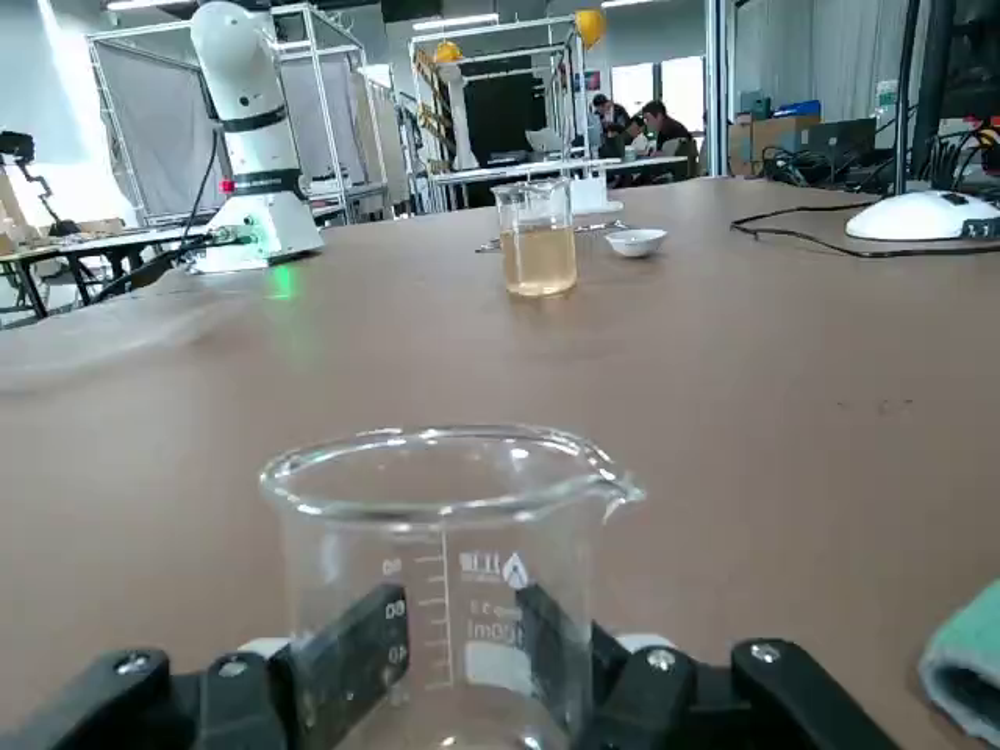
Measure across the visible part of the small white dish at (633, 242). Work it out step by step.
Physical size ~ 5.7 cm
Edges: (610, 242), (661, 242)
Size in pixels = 661 - 610 = 51 px
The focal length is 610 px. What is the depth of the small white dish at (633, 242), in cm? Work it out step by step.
Depth = focal length * physical size / size in pixels = 610 * 5.7 / 51 = 68.2 cm
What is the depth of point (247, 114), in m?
0.965
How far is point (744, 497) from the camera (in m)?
0.219
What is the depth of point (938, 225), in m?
0.585
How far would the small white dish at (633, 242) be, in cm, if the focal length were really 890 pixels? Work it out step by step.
Depth = focal length * physical size / size in pixels = 890 * 5.7 / 51 = 99.5 cm
